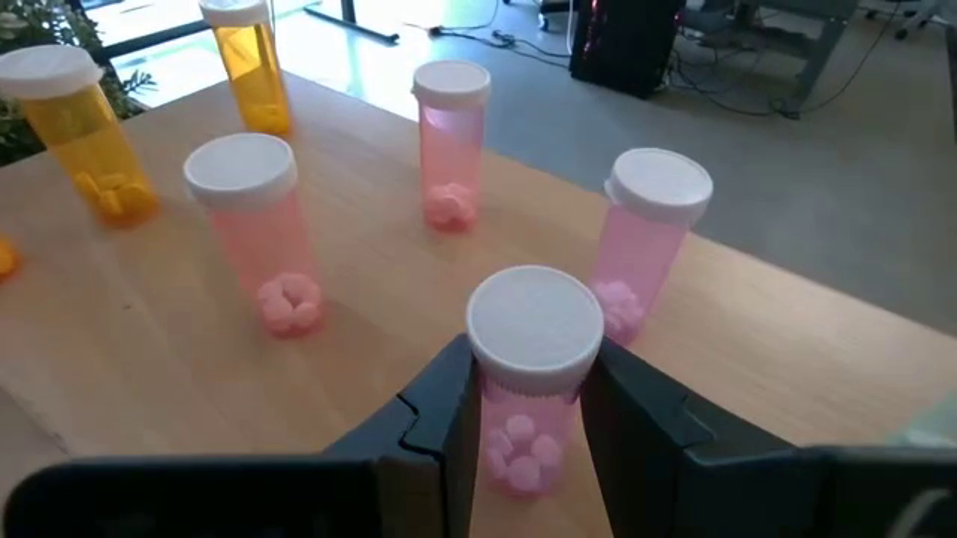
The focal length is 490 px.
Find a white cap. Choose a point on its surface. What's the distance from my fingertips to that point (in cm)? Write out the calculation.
Where the fingertips would meet: pixel (534, 352), depth ~ 10.9 cm
White cap: pixel (533, 313), depth ~ 9.1 cm
Forward = object depth - fingertip depth = 9.1 - 10.9 = -1.8 cm
Right of the fingertips ~ -0.2 cm
Down from the fingertips ~ -1.0 cm
Straight-line distance = sqrt(forward**2 + right**2 + down**2) = sqrt((-1.8)**2 + (-0.2)**2 + (-1.0)**2) = 2.1 cm
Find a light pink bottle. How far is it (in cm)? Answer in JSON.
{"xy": [453, 82], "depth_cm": 16.0}
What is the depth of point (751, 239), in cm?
173.9
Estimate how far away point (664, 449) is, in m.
0.063
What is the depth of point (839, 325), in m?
0.182
